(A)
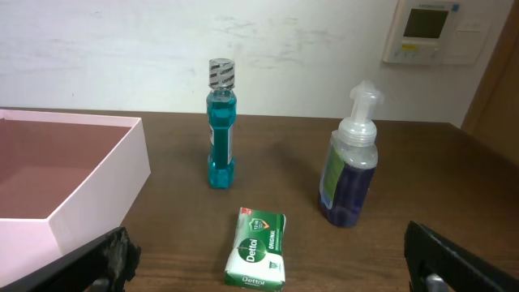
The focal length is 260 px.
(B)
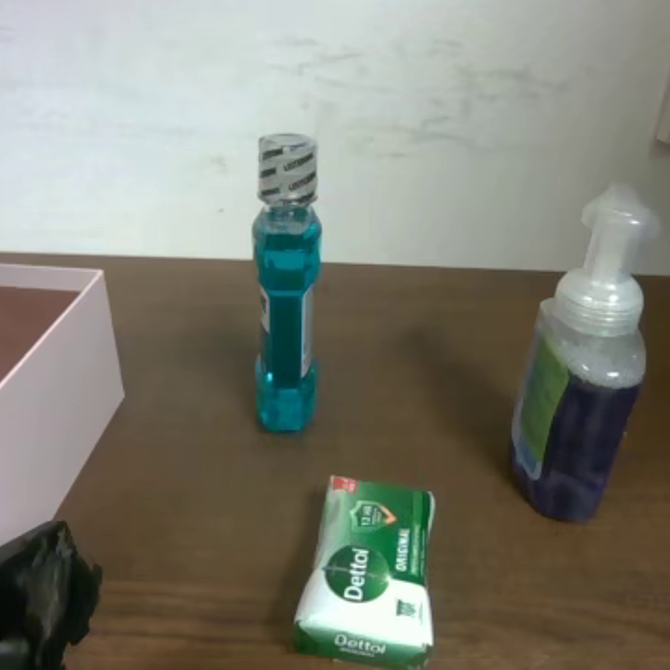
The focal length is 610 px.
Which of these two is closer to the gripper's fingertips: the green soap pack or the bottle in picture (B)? The green soap pack.
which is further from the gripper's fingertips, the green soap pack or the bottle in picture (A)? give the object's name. The bottle.
